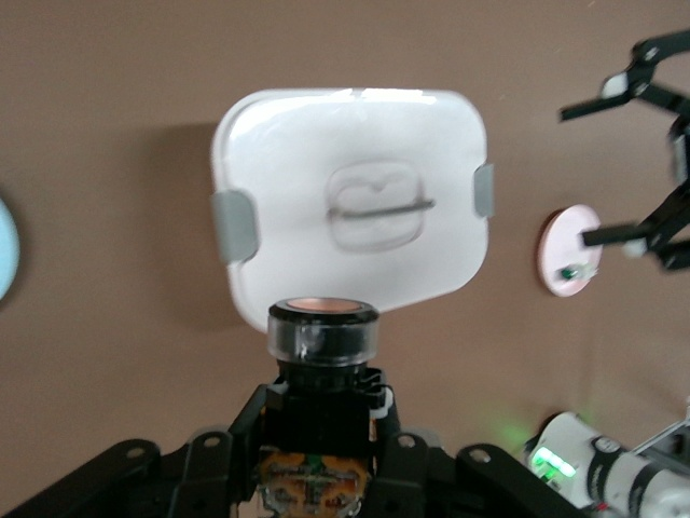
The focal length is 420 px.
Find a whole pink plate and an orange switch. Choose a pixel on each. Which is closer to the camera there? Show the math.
Whole pink plate: at (568, 250), depth ≈ 84.2 cm
Orange switch: at (320, 330), depth ≈ 12.4 cm
Depths: 12.4 < 84.2
Closer: orange switch
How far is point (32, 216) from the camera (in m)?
0.432
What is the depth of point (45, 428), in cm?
46.9
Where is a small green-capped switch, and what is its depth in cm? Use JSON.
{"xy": [565, 274], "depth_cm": 84.7}
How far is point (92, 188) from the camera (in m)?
0.453
